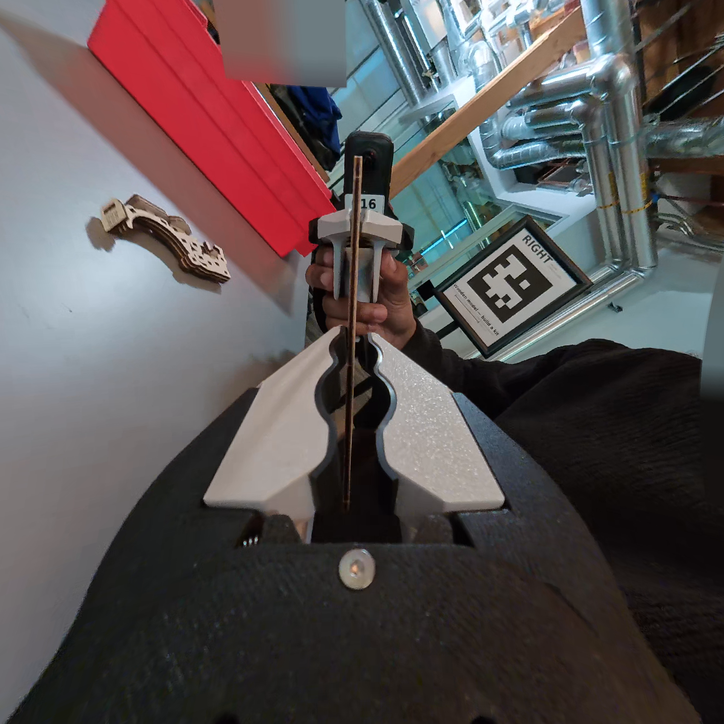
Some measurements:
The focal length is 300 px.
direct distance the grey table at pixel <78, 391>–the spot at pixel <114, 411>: 0.6 inches
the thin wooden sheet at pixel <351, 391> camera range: 5.5 inches
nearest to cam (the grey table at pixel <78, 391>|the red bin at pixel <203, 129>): The grey table
